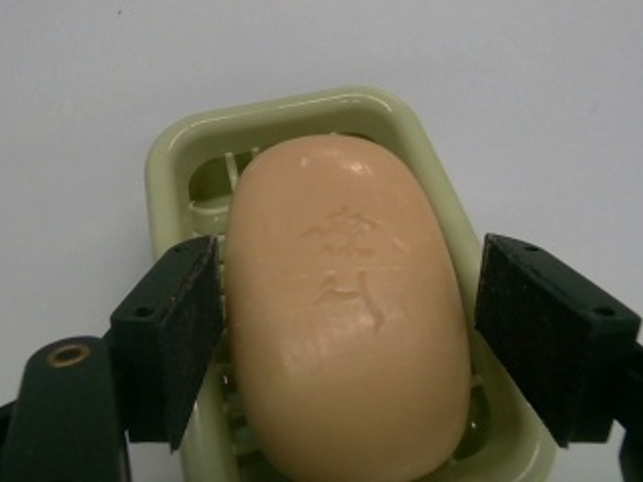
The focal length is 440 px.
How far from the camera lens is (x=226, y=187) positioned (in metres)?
0.14

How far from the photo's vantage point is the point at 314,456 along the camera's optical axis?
0.235ft

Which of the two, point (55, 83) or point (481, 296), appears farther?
point (55, 83)

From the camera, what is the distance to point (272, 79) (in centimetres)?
18.1

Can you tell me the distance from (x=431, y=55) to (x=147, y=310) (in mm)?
172

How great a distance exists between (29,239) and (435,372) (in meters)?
0.14

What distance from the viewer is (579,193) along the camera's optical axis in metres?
0.17

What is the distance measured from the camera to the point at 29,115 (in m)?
0.17

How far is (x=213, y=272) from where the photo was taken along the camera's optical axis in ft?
0.29

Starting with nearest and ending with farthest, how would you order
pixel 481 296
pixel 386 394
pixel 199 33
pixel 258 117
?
1. pixel 386 394
2. pixel 481 296
3. pixel 258 117
4. pixel 199 33

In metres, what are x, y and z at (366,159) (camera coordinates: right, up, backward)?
(0.010, 0.017, -0.093)

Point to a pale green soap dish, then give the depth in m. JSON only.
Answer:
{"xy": [181, 151], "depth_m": 0.127}

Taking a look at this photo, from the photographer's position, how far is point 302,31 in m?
0.19

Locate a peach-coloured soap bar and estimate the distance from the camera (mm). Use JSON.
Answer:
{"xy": [350, 306], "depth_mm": 76}

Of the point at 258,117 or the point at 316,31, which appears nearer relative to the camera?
the point at 258,117

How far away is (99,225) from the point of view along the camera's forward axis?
14.8 cm

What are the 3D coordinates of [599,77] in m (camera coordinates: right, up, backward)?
(0.120, 0.070, -0.191)

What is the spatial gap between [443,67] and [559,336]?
0.15 m

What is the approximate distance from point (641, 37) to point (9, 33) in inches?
11.18
